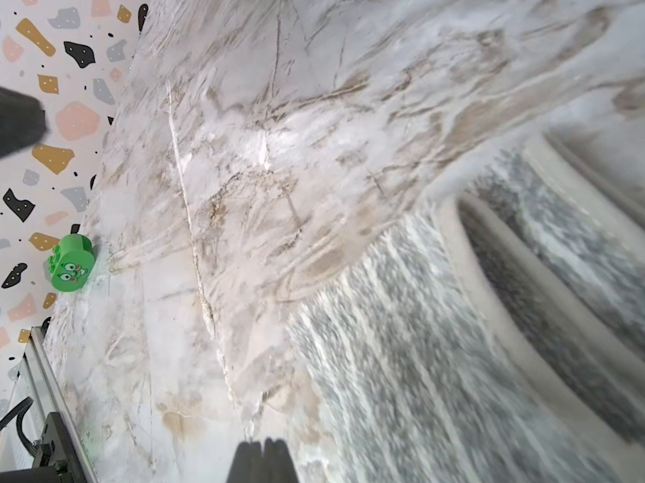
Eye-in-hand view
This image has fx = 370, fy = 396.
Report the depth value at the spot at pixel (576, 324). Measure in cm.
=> 12.0 cm.
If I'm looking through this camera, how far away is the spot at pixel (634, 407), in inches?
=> 4.2 in.
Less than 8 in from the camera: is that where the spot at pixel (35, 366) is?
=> No.
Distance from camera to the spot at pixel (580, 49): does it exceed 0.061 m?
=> Yes.
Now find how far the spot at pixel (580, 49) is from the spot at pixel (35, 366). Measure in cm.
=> 63.2 cm.
